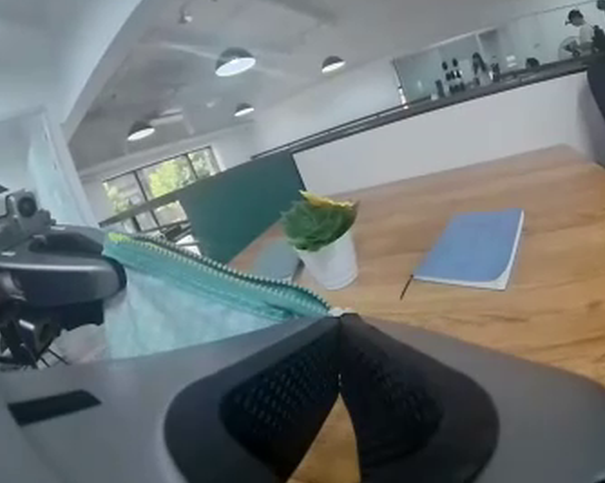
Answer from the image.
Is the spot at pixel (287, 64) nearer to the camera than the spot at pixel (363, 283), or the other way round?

spot at pixel (363, 283)

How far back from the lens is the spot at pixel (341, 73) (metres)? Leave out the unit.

4.85

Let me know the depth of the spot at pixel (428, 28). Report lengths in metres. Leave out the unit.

3.82

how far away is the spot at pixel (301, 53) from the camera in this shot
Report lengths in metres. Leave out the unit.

4.71

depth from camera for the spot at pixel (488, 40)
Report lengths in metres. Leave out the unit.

3.55

